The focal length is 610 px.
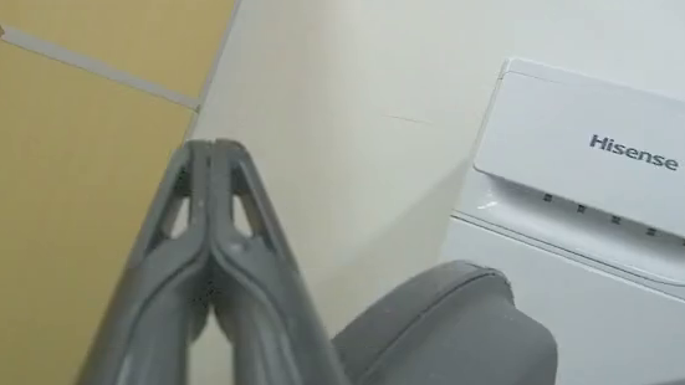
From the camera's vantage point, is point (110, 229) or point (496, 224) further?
point (110, 229)

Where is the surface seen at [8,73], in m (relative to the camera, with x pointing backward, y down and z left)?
(-0.695, -0.145, 0.417)

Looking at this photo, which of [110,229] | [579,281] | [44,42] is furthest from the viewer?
[110,229]

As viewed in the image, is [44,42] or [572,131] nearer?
[572,131]

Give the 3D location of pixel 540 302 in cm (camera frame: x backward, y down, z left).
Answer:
(-49.3, 7.9, -14.1)

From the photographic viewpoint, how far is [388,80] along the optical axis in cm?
109.3

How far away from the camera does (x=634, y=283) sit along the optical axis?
48.2 cm

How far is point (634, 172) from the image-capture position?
49.0cm

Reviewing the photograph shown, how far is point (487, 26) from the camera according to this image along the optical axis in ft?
3.459

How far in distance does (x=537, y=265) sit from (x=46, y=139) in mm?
645

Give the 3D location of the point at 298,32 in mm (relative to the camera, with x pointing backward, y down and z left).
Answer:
(-1131, -299, 81)

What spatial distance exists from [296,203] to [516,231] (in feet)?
2.130

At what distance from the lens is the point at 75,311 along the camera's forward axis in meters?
1.007

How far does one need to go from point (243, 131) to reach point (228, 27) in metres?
0.205

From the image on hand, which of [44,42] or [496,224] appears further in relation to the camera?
[44,42]

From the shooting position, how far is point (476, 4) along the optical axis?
1.058 metres

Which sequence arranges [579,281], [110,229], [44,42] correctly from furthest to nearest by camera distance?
[110,229] > [44,42] > [579,281]

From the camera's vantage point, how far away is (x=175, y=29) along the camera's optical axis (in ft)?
3.230

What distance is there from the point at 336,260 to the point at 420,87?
1.093 feet

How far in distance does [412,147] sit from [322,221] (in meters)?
0.203

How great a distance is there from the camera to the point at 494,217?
0.504 m

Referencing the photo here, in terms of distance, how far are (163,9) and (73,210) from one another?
0.354 metres

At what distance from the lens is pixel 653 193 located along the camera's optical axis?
0.486m
